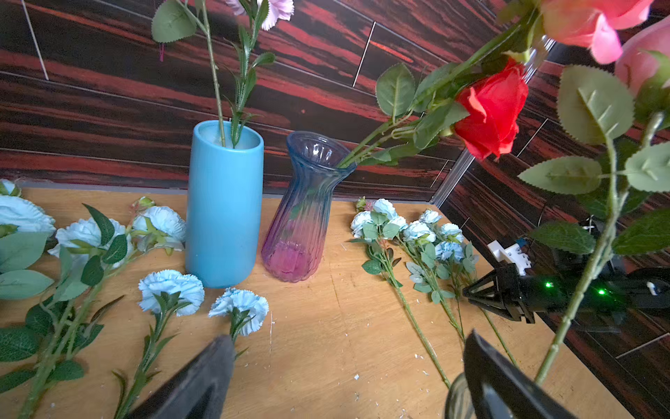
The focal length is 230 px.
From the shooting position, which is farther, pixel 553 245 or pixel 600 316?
pixel 600 316

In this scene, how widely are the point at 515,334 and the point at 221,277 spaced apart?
60.3 centimetres

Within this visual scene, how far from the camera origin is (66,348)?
9.50 inches

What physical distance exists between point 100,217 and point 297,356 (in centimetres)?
28.8

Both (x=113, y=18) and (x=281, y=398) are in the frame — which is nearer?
(x=281, y=398)

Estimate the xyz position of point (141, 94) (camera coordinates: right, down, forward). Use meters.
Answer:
(-0.313, -0.171, 0.363)

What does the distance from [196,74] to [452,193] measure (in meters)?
0.80

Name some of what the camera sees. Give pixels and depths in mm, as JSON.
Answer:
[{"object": "red rose", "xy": [490, 108], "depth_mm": 179}]

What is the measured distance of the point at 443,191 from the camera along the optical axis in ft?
2.81

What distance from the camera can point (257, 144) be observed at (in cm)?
28.1

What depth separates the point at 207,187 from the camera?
0.855 ft

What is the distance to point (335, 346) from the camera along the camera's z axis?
0.35 metres

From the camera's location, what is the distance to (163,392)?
0.212ft

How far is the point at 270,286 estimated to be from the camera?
38.3cm

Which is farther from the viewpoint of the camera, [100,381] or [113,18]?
[113,18]

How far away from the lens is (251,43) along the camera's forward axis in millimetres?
268

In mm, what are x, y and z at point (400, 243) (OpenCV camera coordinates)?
(142, 73, 581)

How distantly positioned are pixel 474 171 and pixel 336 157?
621 millimetres
